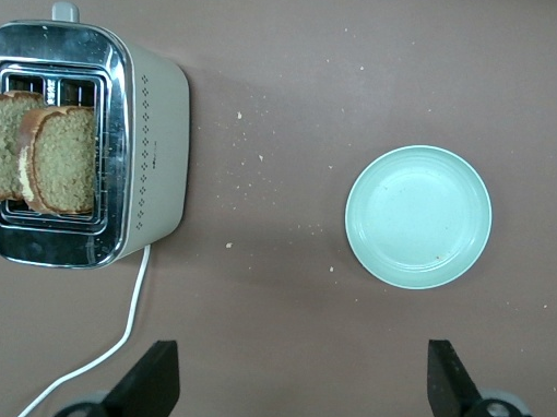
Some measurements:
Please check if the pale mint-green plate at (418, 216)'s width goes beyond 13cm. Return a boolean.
True
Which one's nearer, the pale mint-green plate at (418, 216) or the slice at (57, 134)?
The slice.
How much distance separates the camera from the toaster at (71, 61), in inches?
16.1in.
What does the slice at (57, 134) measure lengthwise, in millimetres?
101mm.
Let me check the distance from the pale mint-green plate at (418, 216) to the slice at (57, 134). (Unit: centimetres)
43.6cm.
